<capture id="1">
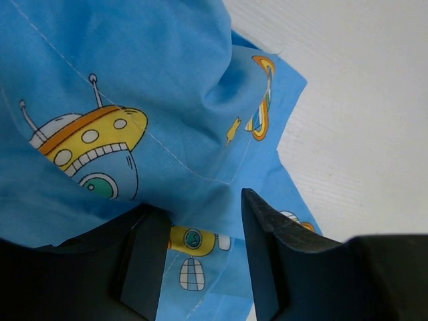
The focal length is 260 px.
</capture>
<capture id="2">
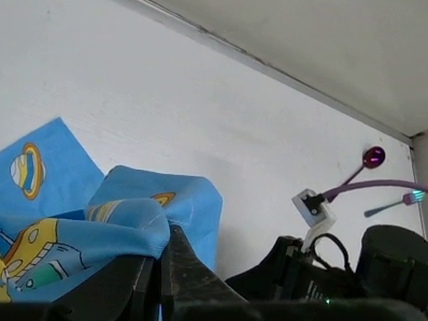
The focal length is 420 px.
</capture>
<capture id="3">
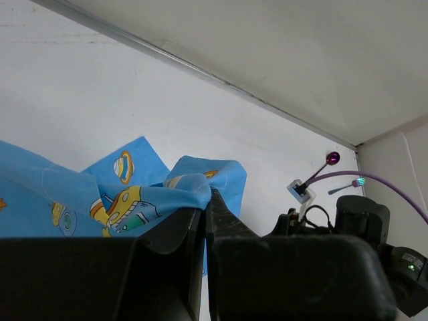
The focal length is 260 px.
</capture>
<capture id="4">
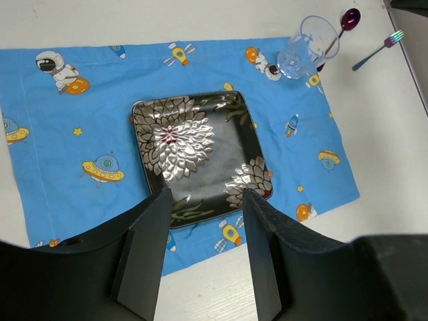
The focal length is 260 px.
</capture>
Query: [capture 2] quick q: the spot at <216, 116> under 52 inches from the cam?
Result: yep
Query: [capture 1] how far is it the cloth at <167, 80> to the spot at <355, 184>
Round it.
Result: ~8 inches
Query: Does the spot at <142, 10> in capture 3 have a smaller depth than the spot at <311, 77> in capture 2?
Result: yep
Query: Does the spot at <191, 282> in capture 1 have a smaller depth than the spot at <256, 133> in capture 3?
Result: yep
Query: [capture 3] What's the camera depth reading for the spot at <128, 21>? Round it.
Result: ~21 inches
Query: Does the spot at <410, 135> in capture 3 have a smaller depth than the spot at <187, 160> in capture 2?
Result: nope
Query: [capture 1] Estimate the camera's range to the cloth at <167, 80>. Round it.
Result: ~4 inches
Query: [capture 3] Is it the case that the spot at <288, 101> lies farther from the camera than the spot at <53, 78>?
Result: yep
